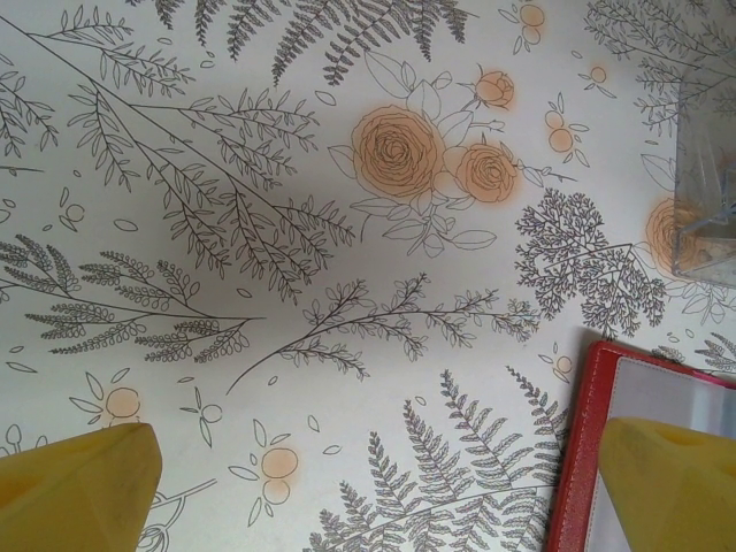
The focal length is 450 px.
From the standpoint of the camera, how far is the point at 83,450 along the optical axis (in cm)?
7.8

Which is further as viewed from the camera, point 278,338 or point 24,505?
point 278,338

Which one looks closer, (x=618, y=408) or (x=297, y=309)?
(x=297, y=309)

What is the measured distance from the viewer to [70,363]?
149mm

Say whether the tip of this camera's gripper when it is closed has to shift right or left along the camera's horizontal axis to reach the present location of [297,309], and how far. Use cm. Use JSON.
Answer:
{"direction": "left", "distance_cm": 3.0}

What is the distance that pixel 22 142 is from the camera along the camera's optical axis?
15.2 cm

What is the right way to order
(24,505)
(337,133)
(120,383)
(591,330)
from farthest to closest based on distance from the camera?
(591,330) → (337,133) → (120,383) → (24,505)

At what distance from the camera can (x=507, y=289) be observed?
0.19 metres

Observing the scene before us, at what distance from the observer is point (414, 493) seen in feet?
0.57

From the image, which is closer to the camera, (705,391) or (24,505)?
(24,505)

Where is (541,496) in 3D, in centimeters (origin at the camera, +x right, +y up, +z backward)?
(7.1, -9.2, -18.6)

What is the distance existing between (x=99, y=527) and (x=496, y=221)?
0.17 meters

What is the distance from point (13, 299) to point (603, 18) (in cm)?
28.0

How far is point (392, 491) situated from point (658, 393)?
124 millimetres

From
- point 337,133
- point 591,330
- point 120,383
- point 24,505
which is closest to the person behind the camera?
point 24,505

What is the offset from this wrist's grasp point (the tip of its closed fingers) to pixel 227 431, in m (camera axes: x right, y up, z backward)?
(-0.054, -0.021, -0.066)

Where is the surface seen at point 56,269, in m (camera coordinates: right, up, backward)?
(-0.107, 0.002, -0.151)

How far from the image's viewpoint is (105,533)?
0.252ft

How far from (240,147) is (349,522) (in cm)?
14.7

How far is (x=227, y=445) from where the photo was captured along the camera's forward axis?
0.16 m

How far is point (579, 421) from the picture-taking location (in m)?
0.19

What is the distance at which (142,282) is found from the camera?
157 millimetres

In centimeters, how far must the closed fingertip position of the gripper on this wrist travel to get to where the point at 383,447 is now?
8.5

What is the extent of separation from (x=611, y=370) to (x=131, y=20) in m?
0.24

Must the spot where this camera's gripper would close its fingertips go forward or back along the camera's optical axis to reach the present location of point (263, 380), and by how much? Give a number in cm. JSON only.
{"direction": "forward", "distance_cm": 7.0}

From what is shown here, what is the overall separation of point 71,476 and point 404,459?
0.13 m

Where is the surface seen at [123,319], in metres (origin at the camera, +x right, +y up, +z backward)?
(-0.086, -0.015, -0.155)
